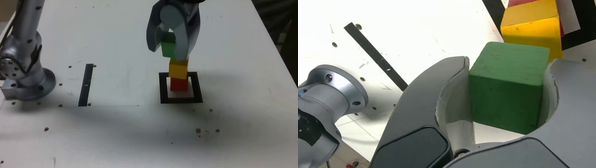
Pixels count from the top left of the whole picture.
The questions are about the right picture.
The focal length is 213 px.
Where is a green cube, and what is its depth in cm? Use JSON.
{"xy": [511, 84], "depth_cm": 10.3}
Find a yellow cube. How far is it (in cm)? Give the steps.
Position in the image: (533, 28)
Opposite edges: (503, 39), (560, 27)
Apparent size = sqrt((560 - 503)**2 + (39 - 27)**2) = 58 px
Actual size ~ 4.0 cm
Depth = focal length * actual size / apparent size = 213 * 4.0 / 58 = 14.7 cm
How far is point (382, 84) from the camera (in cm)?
34.5
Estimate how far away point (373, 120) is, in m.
0.418
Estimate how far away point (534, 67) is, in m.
0.109
